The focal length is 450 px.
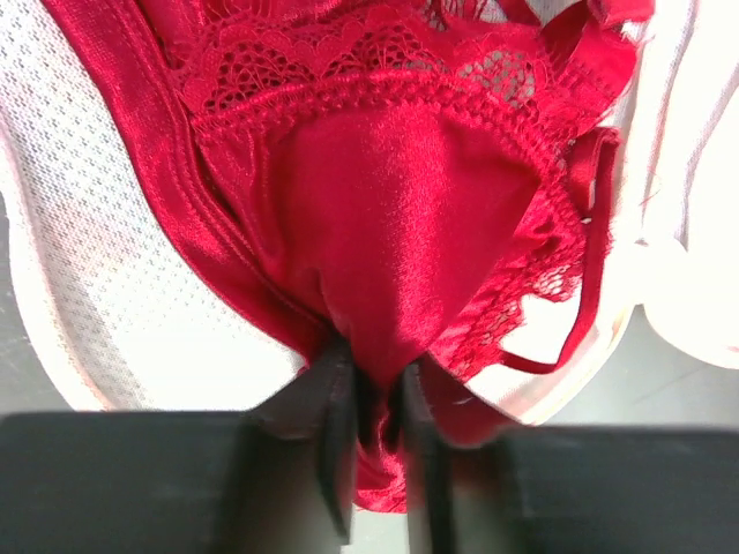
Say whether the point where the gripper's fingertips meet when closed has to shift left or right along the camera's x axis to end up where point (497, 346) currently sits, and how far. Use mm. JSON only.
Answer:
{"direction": "right", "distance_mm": 40}

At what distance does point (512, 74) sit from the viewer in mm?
110

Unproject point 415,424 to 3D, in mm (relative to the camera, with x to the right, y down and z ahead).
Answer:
(6, 23, 71)

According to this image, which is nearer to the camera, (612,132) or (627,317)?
(612,132)

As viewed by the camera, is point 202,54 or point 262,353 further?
point 262,353

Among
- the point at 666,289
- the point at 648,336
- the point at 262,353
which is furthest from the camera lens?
the point at 648,336

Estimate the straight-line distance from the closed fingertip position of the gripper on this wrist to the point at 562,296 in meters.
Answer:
0.065

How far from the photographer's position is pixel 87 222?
0.115 metres

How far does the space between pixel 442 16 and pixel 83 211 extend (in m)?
0.101

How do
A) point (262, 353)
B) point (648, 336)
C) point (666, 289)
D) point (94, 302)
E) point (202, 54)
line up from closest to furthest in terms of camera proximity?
point (202, 54) < point (94, 302) < point (262, 353) < point (666, 289) < point (648, 336)

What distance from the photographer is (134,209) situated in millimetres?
117

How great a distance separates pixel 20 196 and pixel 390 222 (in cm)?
8.9

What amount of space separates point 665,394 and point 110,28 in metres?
0.280

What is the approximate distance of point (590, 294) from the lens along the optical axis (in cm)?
15.2

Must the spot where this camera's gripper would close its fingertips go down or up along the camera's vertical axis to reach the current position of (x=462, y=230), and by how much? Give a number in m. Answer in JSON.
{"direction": "up", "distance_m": 0.031}

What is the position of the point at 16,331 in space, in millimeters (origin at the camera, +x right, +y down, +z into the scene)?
(-97, 15, 120)

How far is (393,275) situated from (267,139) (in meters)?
0.043

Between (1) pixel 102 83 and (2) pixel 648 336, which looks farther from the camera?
(2) pixel 648 336

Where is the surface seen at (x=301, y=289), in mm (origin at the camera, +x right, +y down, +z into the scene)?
(-19, 3, 117)

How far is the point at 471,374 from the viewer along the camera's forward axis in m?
0.155

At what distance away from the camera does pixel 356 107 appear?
101 millimetres

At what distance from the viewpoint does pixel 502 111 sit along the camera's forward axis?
0.111 m

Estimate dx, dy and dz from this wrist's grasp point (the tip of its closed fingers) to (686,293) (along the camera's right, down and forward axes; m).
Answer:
(0.121, -0.013, 0.025)

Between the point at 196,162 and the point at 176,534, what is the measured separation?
95 mm

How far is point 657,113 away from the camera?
0.148m

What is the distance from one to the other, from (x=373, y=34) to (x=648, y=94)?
101 mm

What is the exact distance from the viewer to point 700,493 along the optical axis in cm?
3.0
